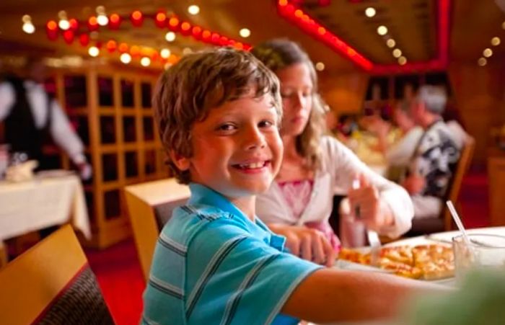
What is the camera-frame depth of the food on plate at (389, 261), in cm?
110.1
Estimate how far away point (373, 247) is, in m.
1.210
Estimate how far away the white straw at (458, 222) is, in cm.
89.1
